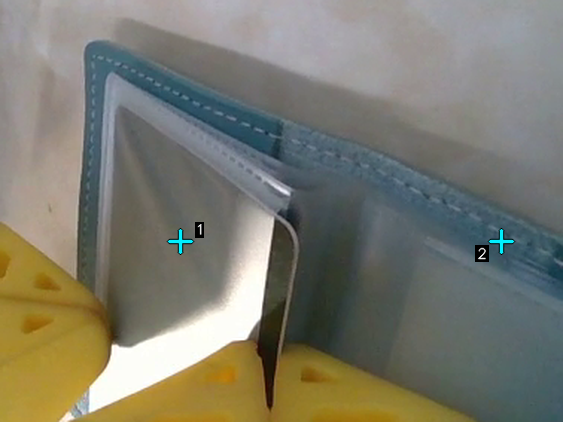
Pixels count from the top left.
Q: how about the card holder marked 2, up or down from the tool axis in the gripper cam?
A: Up in the wrist-cam view.
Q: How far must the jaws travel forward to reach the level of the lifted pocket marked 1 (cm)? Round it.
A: About 3 centimetres along the axis.
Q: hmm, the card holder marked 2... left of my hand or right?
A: Going by the photo, right.
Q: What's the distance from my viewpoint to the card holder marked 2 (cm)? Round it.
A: 8 centimetres from the camera.
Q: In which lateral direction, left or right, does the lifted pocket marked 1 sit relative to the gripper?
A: That's left.
